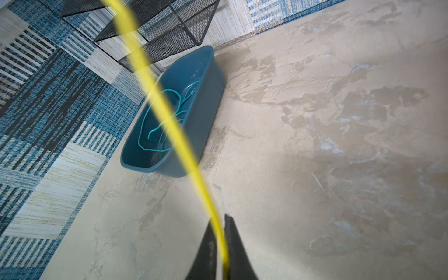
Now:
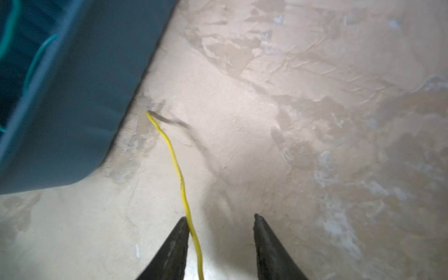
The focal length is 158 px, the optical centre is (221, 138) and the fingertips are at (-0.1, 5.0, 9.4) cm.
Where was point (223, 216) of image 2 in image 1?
[266, 164]
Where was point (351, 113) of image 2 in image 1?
[319, 95]
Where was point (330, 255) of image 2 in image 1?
[328, 160]
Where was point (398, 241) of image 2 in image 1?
[363, 139]
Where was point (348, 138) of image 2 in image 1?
[320, 105]
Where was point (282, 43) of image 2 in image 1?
[277, 82]
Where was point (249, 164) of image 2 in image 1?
[273, 135]
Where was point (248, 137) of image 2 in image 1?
[270, 124]
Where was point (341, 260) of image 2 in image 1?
[335, 160]
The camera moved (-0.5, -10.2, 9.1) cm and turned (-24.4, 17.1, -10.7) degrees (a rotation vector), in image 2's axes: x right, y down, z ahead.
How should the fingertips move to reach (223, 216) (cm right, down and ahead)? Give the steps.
In image 1: (266, 164)
Lens distortion: small
With the camera's turn undone = (266, 164) rotated by (24.4, -17.1, 10.7) degrees = (218, 99)
Shift in y = 99 - 216 = -117 px
Pixels from centre = 99 - 138 = -39 px
Depth = (focal length * move down - pixels from centre * move ahead) / shift = (158 * (-10.2) - (-39) * 9.1) / (-117) = (-1611.6 - (-354.9)) / (-117) = -1256.7 / (-117) = 10.7 cm
Right of the camera: about 0.1 cm
Down from the camera: about 5.1 cm
From the fingertips = (right, down, depth) - fingertips = (0.1, 5.1, 10.7) - (-0.1, 5.0, 9.4) = (0.2, 0.1, 1.3) cm
Would the fingertips close on that exact spot? maybe
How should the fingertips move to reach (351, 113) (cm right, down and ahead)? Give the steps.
In image 1: (319, 95)
Lens distortion: small
With the camera's turn undone = (319, 95) rotated by (24.4, -17.1, 10.7) degrees = (287, 39)
Shift in y = 39 - 113 = -74 px
Pixels from centre = 39 - 138 = -99 px
Depth = (focal length * move down - pixels from centre * move ahead) / shift = (158 * (-10.2) - (-99) * 9.1) / (-74) = (-1611.6 - (-900.9)) / (-74) = -710.7 / (-74) = 9.6 cm
Right of the camera = (x - centre x) * depth / focal length = (351 - 221) * 9.6 / 158 = 7.9 cm
Down from the camera = (y - centre y) * depth / focal length = (113 - 138) * 9.6 / 158 = -1.5 cm
From the fingertips = (right, down, depth) - fingertips = (7.9, -1.5, 9.6) - (-0.1, 5.0, 9.4) = (8.0, -6.5, 0.2) cm
Would the fingertips close on that exact spot? no
